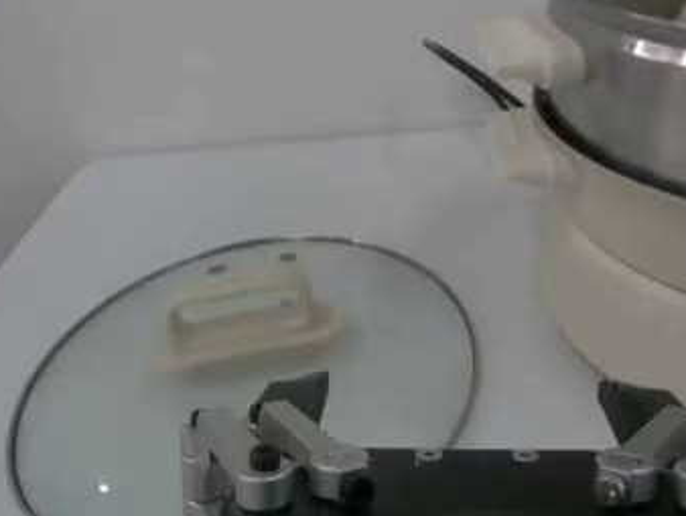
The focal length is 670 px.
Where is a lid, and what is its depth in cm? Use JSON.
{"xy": [275, 309], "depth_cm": 40.6}
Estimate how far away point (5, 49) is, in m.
0.620
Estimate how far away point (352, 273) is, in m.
0.494
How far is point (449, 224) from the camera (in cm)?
54.6
